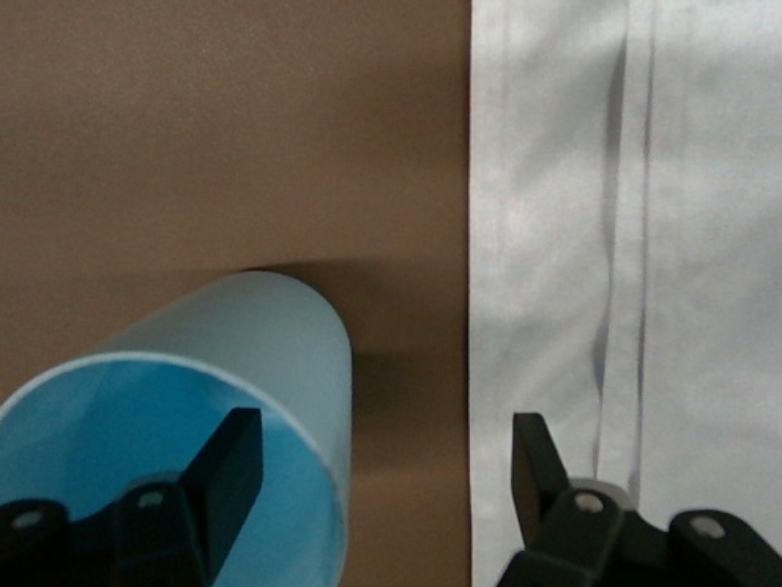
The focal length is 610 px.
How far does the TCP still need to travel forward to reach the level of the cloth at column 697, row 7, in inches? 0.8
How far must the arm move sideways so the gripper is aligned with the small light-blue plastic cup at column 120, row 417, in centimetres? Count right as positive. -7.6
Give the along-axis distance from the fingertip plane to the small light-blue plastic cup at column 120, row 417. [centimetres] 0.8
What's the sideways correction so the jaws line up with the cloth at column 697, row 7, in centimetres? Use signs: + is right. 8.8
